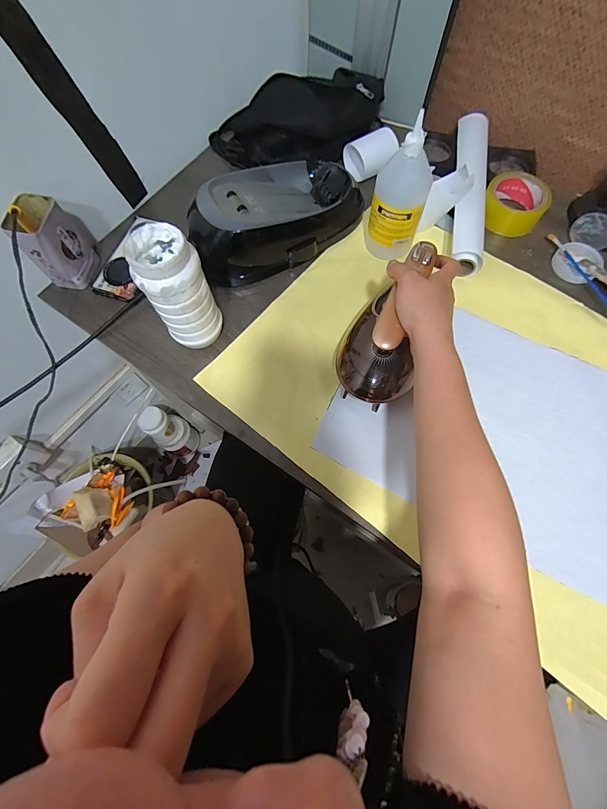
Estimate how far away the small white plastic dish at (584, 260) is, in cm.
56.8
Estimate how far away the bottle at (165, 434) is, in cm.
110.1
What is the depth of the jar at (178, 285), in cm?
46.7
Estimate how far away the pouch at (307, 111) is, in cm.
63.9
